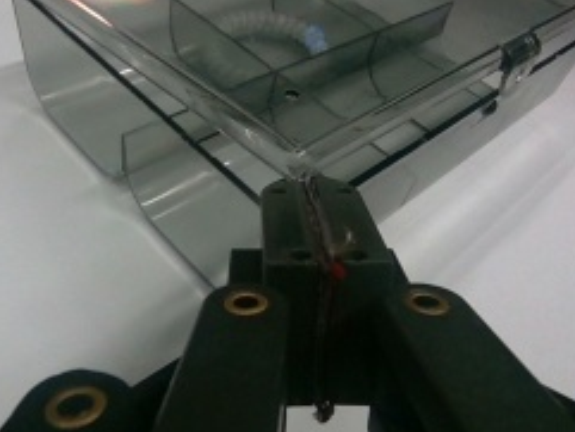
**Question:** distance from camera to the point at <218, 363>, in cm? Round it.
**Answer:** 6 centimetres.

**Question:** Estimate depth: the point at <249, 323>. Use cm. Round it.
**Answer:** 7 centimetres.

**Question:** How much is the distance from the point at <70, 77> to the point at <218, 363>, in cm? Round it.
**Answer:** 12 centimetres.

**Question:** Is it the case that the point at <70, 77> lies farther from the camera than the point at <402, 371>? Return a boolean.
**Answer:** True

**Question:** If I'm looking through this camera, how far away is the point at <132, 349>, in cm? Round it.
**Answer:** 13 centimetres.

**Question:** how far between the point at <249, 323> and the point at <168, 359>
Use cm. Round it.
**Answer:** 7 centimetres.

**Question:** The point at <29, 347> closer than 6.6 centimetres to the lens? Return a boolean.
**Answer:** False

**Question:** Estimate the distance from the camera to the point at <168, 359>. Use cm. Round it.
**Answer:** 13 centimetres.

